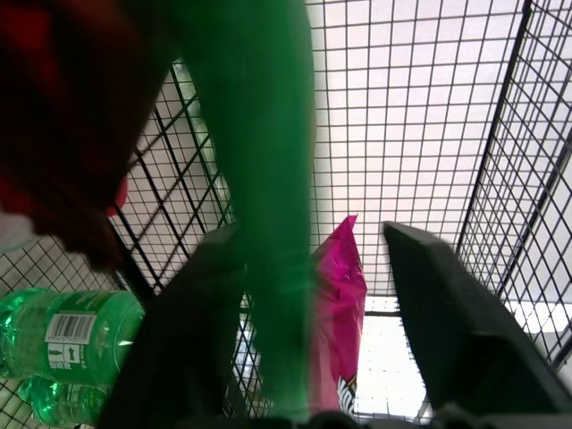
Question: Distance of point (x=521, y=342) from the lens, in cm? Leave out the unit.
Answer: 6.3

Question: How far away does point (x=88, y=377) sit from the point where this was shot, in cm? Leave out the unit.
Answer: 21.4

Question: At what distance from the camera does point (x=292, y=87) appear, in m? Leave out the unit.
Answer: 0.083

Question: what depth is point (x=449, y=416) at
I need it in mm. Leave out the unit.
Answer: 53

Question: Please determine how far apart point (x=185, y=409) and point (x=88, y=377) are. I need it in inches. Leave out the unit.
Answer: 7.4

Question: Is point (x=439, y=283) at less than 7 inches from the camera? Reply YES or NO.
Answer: YES.

